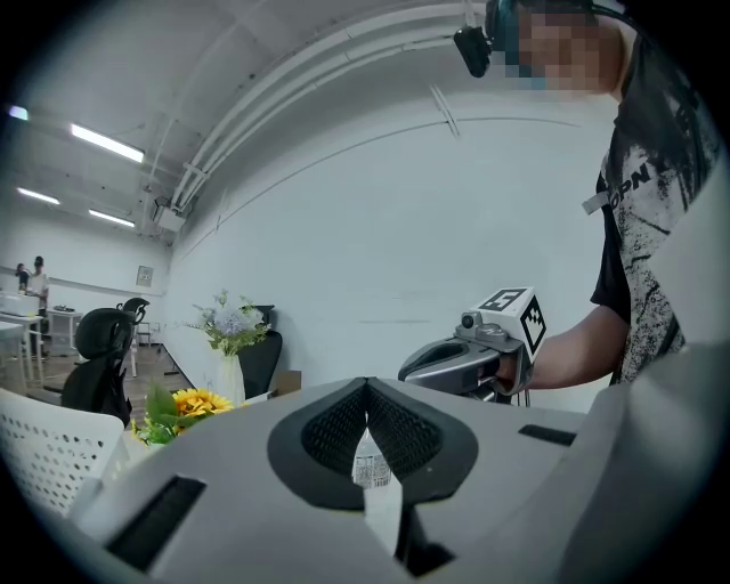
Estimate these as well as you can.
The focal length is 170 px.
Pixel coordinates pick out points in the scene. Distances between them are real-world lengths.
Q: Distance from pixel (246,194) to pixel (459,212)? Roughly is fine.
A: 1916 millimetres
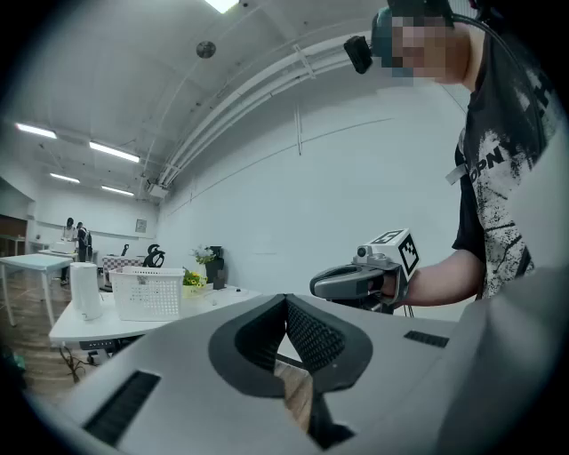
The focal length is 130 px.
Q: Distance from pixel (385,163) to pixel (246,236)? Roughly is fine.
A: 1493 millimetres
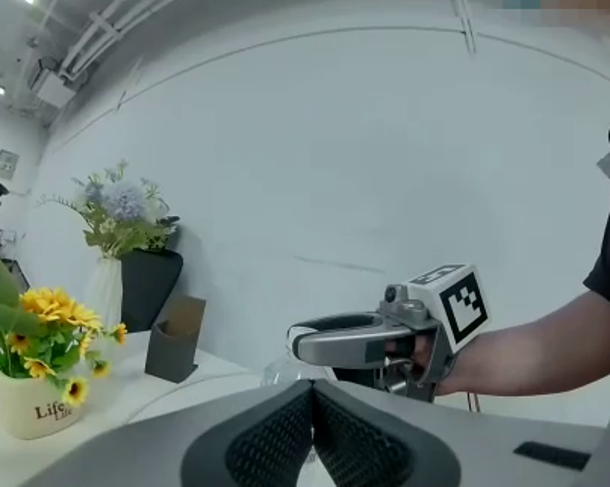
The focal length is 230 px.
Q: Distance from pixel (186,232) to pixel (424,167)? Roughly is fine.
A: 968 millimetres
